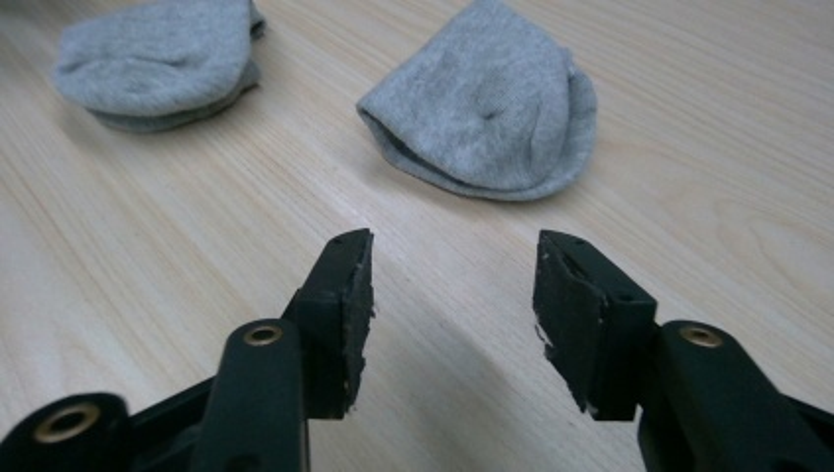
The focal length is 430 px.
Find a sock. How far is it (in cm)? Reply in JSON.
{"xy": [478, 113], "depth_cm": 15.6}
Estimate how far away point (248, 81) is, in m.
0.185
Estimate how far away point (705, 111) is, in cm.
19.6
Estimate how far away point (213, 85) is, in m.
0.162
